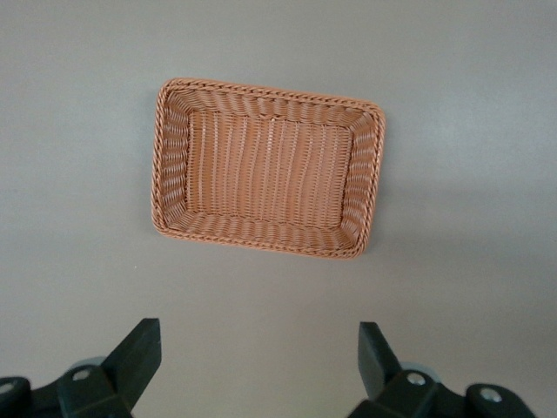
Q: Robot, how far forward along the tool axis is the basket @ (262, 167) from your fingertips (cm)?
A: 41.8 cm
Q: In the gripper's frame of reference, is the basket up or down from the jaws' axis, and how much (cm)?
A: up by 10.2 cm
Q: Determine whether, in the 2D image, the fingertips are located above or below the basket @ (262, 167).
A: below
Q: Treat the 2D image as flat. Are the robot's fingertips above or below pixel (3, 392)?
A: above
